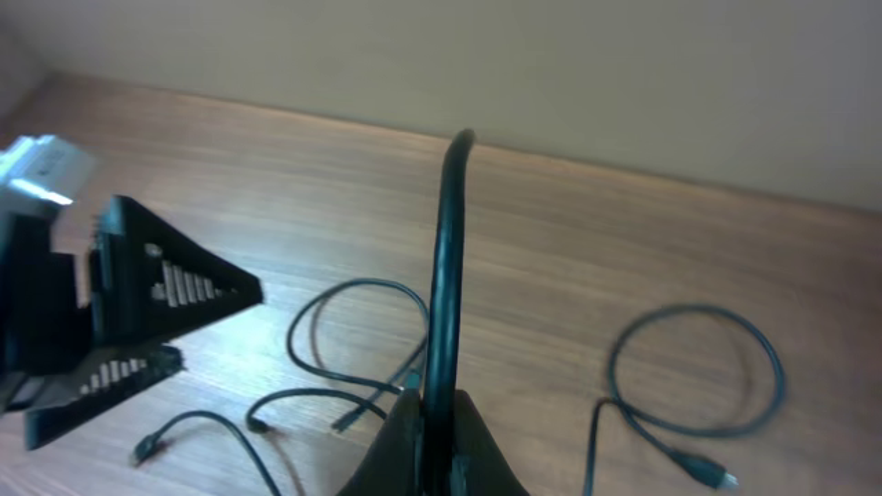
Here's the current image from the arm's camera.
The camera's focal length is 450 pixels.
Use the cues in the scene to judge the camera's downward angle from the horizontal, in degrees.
61 deg
